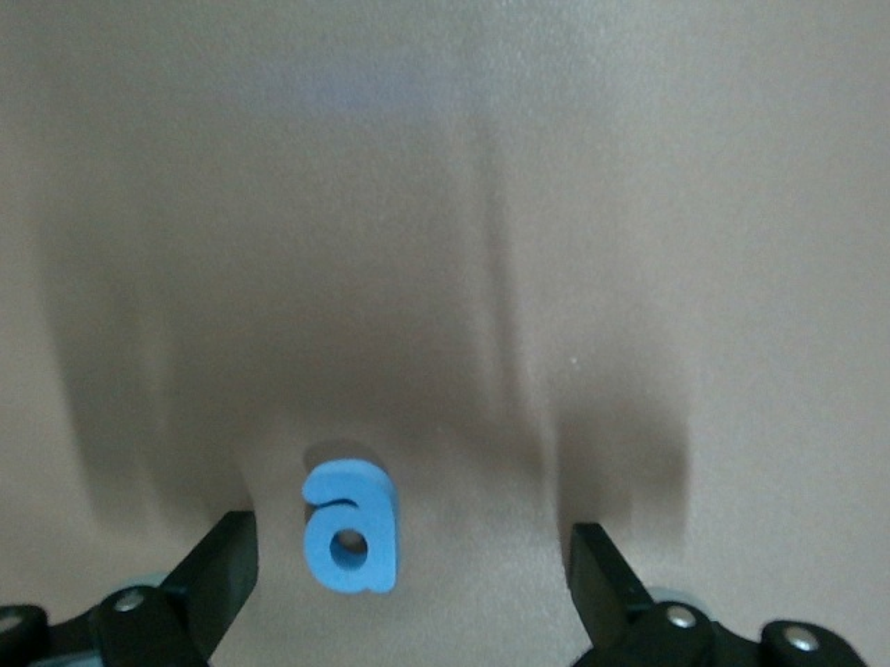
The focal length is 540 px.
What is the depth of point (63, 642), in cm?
10.2
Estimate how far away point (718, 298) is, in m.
0.129
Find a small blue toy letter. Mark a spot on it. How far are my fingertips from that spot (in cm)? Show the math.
Where the fingertips would meet: at (415, 543), depth ≈ 16.4 cm
Small blue toy letter: at (353, 496), depth ≈ 13.4 cm
Ahead = object depth - fingertip depth = 13.4 - 16.4 = -3.0 cm
Right of the fingertips ≈ -1.3 cm
Down from the fingertips ≈ -2.3 cm
Total distance = sqrt(ahead^2 + right^2 + down^2) = sqrt((-3.0)^2 + (-1.3)^2 + (-2.3)^2) = 4.0 cm
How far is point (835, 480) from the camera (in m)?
0.134
